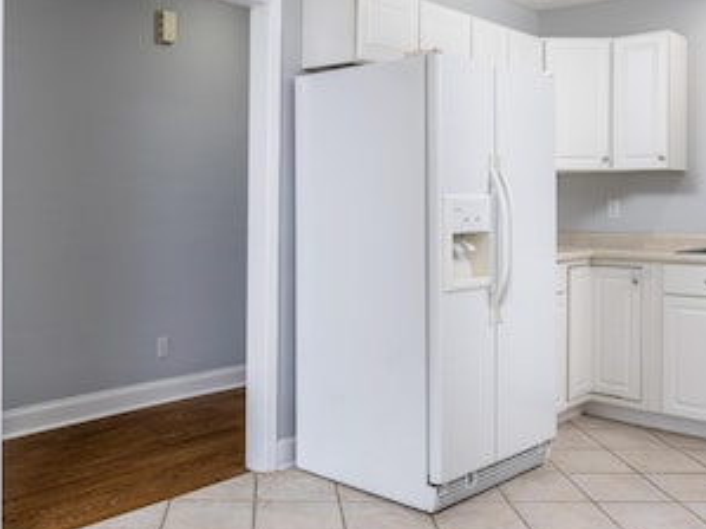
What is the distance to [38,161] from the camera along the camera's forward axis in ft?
12.1

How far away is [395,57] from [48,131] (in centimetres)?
178

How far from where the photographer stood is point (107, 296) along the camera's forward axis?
13.3 ft

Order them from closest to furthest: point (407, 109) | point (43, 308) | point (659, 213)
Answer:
point (407, 109)
point (43, 308)
point (659, 213)

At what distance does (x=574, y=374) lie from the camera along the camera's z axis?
4.08 meters

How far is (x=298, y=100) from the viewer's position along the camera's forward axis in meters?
3.26

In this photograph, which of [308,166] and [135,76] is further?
[135,76]

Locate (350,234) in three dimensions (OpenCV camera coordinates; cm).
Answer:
(-2, -12, 311)

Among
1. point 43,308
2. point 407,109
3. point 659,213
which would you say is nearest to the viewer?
point 407,109

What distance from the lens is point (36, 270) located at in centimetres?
371

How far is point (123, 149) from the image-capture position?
13.4ft

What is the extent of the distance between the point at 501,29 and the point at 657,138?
1026 mm

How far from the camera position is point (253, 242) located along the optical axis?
328 cm

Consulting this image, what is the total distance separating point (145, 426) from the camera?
3.92m

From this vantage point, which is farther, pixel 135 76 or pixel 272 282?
pixel 135 76

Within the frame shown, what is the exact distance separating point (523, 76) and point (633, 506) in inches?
67.5

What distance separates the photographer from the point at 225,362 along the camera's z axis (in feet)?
15.7

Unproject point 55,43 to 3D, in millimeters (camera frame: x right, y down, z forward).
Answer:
(-1508, -1119, 3698)

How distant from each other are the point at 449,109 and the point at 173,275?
2.20 meters

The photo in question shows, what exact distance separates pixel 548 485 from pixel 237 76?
293cm

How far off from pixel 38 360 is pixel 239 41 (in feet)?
7.44

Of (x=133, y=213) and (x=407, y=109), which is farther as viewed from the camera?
(x=133, y=213)

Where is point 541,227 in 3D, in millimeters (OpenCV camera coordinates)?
(792, -164, 3388)
